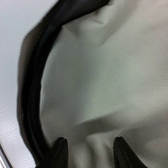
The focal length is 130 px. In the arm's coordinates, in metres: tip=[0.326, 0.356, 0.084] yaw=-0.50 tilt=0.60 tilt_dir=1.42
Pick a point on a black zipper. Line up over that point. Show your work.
Black zipper: pixel (31, 72)
Spot straight below the gripper: (107, 119)
Offset right in the image: about -0.132 m
Offset up in the image: about 0.070 m
Image right, in the arm's axes = (cos(yaw), sin(yaw)) = (cos(-0.50), sin(-0.50)) = (0.878, -0.479)
Image up, in the arm's axes = (-sin(yaw), cos(yaw)) = (0.479, 0.878)
Move = offset right * image right + offset up * image up = -0.132 * (0.878, -0.479) + 0.070 * (0.479, 0.878) = (-0.082, 0.125) m
New position = tip + move = (0.326, 0.356) + (-0.082, 0.125) = (0.244, 0.481) m
Length of the move = sqrt((-0.082)^2 + 0.125^2) = 0.149 m
Lined up to begin with (within 0.02 m)? 0.149 >= 0.02, so no
